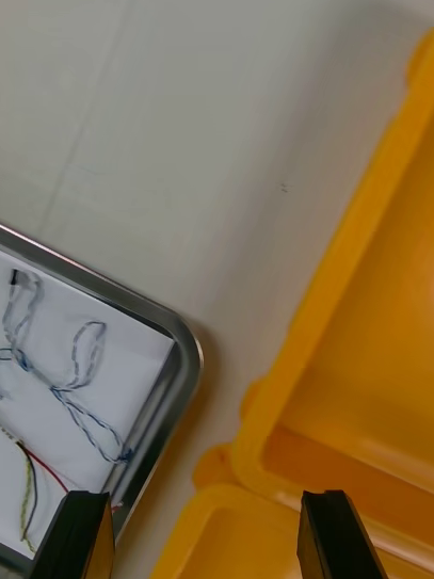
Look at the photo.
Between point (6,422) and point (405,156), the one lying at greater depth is point (6,422).
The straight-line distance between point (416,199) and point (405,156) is 77 mm.
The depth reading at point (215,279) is 291 mm.
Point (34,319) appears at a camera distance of 295 mm.
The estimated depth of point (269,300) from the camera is 292 mm.
